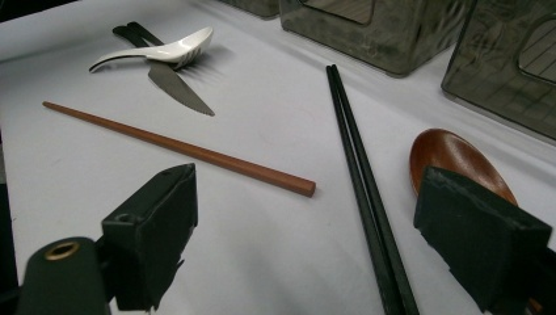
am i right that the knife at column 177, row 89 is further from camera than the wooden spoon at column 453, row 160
Yep.

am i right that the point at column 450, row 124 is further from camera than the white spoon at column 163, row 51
Nope.

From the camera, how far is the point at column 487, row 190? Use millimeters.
~73 millimeters.

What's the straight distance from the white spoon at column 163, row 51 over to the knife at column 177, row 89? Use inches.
~2.1 inches.

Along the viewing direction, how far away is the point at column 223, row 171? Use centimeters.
~17.4 centimeters.

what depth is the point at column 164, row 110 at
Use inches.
~8.8 inches.

